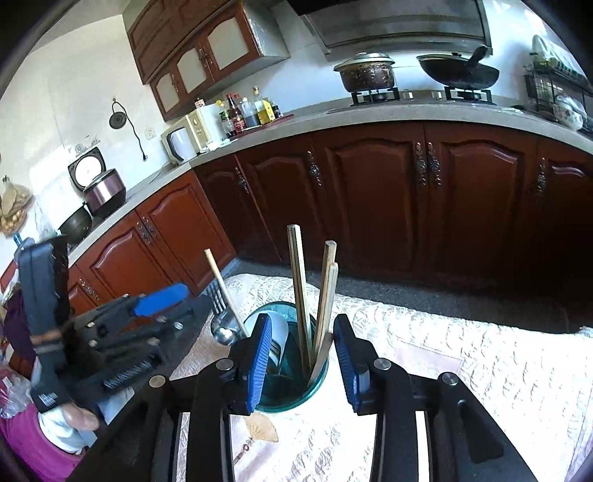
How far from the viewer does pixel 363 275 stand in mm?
1038

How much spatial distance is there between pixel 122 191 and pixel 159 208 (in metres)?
0.245

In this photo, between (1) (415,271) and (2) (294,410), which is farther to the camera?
(1) (415,271)

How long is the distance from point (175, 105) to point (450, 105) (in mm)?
1646

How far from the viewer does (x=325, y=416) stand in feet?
0.810

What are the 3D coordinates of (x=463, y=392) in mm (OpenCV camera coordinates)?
(60, 47, 56)

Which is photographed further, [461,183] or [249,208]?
[249,208]

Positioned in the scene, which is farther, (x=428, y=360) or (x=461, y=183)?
(x=461, y=183)

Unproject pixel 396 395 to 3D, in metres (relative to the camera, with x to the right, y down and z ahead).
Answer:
(0.032, 0.044, 0.061)

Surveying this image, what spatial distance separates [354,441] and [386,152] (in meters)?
0.738

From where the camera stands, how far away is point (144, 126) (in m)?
1.189

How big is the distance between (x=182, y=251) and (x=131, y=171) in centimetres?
77.9

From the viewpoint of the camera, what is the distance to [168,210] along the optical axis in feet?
3.461

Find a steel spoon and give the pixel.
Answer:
(224, 328)

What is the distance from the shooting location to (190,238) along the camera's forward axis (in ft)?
3.916

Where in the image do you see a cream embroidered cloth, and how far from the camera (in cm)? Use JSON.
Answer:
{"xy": [463, 371], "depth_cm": 21.2}

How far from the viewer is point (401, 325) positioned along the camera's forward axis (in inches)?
10.94

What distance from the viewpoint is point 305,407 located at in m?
0.265

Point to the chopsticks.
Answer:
(301, 297)

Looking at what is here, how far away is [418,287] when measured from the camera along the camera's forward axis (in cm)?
92.5
